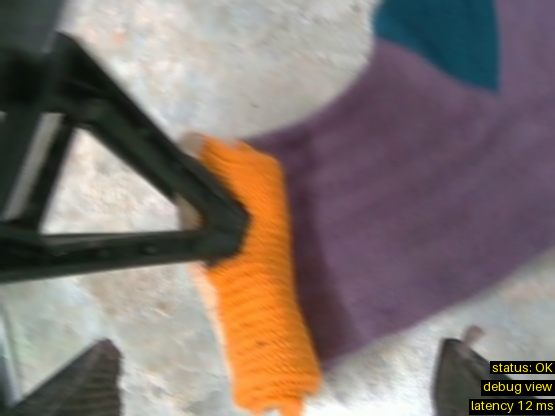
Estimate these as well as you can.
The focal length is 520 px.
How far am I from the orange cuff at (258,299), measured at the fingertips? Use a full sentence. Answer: The orange cuff at (258,299) is located 0.066 m from the end effector's fingertips.
